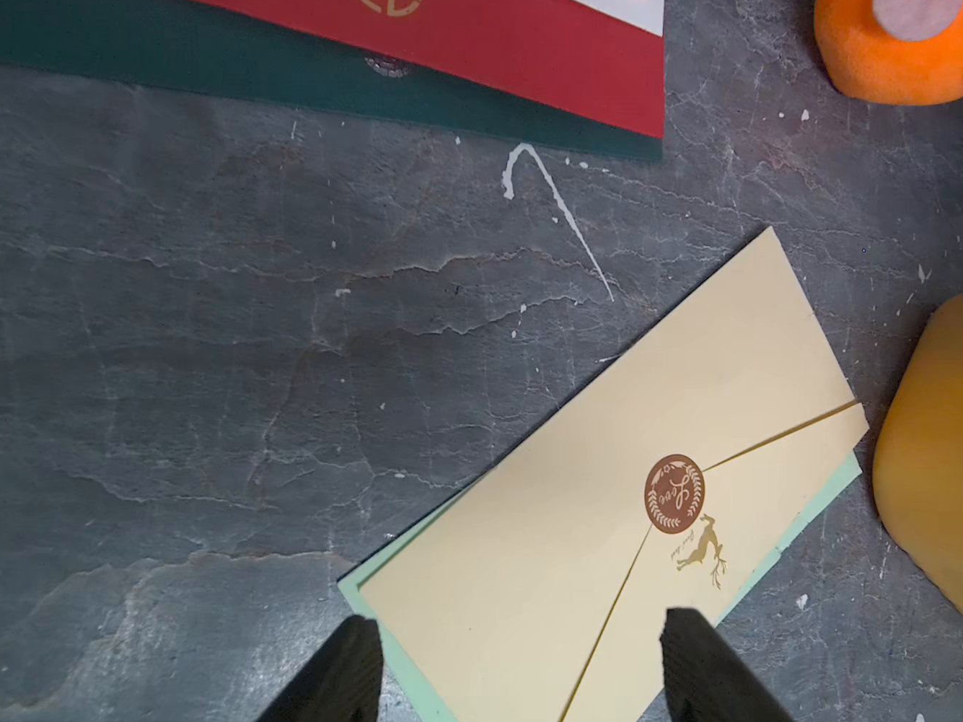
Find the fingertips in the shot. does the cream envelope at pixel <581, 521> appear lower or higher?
Higher.
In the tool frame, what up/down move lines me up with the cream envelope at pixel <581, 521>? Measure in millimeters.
43mm down.
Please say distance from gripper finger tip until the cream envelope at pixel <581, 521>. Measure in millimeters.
93mm.
